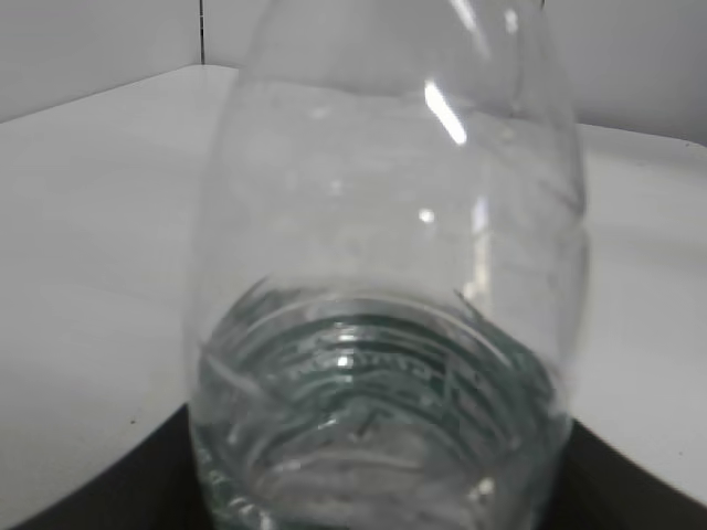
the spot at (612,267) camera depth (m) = 0.322
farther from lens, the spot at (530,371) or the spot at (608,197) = spot at (608,197)
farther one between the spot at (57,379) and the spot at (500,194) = spot at (500,194)
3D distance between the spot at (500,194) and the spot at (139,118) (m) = 0.313
